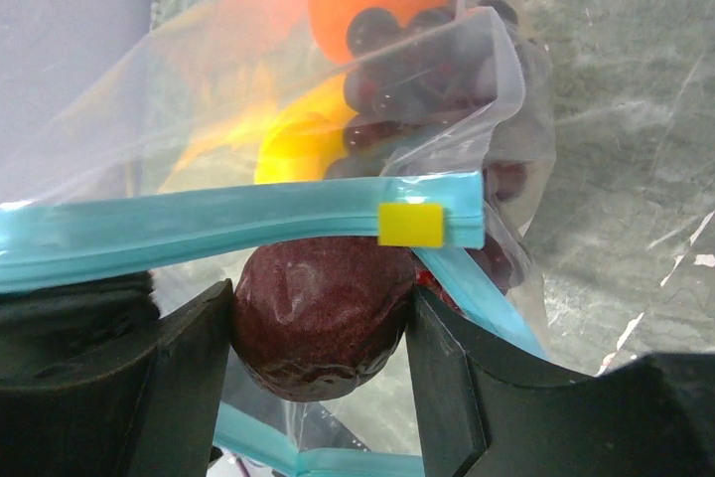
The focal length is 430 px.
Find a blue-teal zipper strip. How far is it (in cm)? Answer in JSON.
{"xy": [38, 247], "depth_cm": 7.8}
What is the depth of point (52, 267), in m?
0.079
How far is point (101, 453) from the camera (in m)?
0.062
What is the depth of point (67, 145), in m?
0.473
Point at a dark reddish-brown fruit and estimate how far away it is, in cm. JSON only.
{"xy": [324, 305], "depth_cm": 11.4}
